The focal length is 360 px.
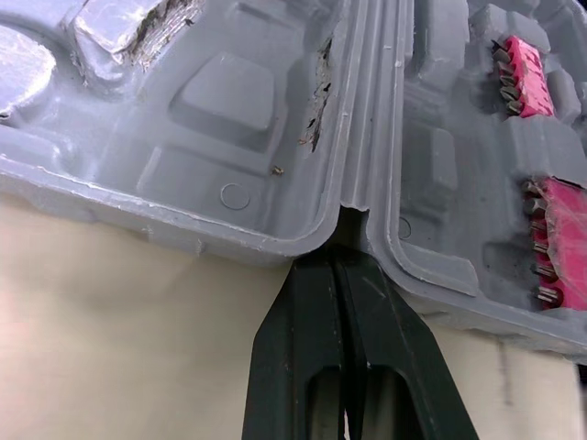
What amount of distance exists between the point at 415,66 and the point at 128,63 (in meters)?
0.104

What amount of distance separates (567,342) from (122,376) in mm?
109

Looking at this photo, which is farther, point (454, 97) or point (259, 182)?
point (454, 97)

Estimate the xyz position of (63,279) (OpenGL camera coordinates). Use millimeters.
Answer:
(-55, -14, -84)

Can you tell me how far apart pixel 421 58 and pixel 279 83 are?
6.0cm

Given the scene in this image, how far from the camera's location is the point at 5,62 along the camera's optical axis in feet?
0.265

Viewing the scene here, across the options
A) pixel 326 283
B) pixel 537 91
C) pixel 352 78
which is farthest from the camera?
pixel 537 91

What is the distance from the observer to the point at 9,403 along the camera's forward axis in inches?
2.91

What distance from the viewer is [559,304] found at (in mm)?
101

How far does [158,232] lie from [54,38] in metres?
0.058

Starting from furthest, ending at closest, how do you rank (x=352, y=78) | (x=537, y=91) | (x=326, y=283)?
(x=537, y=91) → (x=352, y=78) → (x=326, y=283)

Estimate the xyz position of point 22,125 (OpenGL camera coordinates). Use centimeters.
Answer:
(-6.5, 2.3, -8.4)

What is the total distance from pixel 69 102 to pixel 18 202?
2.9 cm

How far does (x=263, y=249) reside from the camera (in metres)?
0.073

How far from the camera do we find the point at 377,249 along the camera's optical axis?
0.080 metres

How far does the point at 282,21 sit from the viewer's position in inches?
5.36

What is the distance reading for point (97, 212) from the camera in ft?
0.255

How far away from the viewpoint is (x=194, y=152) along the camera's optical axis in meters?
0.101

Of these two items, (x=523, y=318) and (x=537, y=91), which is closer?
(x=523, y=318)

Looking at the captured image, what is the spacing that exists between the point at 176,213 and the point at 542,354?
12.1 cm

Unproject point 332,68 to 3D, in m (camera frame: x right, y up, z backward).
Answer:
(0.011, 0.046, -0.108)

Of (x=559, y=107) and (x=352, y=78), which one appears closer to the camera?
(x=352, y=78)

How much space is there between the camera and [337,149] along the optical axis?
8.6 cm
